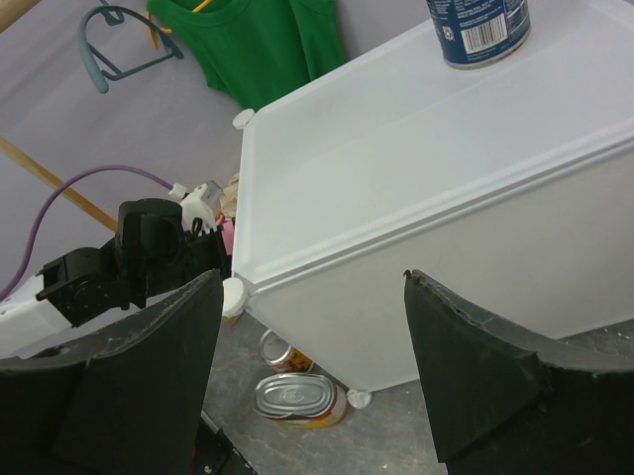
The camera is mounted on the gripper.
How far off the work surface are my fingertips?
To bring its tips level with the work surface, the hand must descend 4.8 inches.
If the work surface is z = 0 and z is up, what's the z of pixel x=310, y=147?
Relative to the work surface, the height of pixel x=310, y=147 is 0.0 inches.
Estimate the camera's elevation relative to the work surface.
The lens's height over the work surface is 9.1 inches.
